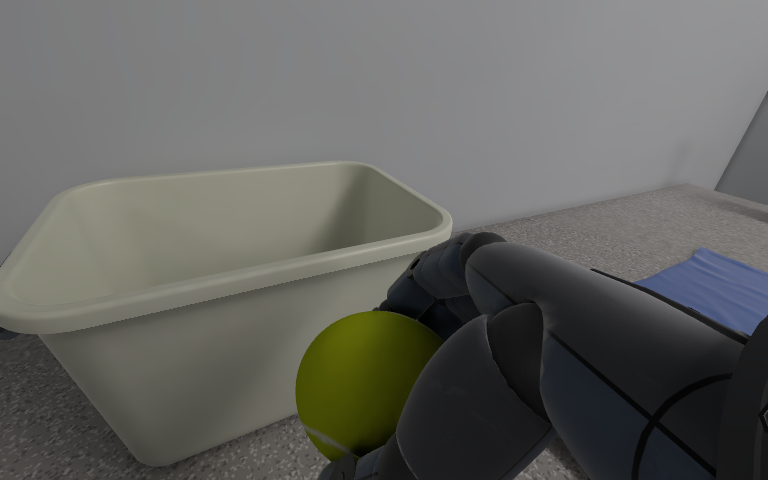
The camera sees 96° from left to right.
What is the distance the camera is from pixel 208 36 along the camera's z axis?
0.355 meters

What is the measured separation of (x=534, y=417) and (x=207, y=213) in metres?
0.365

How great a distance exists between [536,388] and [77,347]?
0.739 feet

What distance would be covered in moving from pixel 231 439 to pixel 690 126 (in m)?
1.234

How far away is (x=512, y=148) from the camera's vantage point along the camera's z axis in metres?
0.639

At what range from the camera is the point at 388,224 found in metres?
0.371

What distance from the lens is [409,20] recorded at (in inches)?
17.52

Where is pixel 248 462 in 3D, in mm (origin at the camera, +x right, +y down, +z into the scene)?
(-108, 177, 273)

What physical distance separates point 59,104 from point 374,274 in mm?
344

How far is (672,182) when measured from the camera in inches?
40.20

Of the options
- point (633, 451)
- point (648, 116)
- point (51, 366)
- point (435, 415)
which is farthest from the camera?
point (648, 116)

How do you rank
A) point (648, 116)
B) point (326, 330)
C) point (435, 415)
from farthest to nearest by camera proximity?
point (648, 116), point (326, 330), point (435, 415)

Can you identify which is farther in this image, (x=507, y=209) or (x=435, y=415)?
(x=507, y=209)

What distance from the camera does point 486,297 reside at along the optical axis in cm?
8.9

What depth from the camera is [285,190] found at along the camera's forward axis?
386 mm

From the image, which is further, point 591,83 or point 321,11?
point 591,83

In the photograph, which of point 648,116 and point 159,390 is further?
point 648,116

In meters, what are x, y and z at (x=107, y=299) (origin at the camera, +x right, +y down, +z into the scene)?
(-0.136, 0.029, 0.169)

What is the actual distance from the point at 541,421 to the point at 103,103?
44.5 centimetres

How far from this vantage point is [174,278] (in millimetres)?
363

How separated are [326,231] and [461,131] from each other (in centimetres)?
29.4

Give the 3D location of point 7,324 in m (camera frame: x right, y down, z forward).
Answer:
(-0.176, 0.039, 0.160)

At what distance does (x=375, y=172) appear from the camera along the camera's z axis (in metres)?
0.385
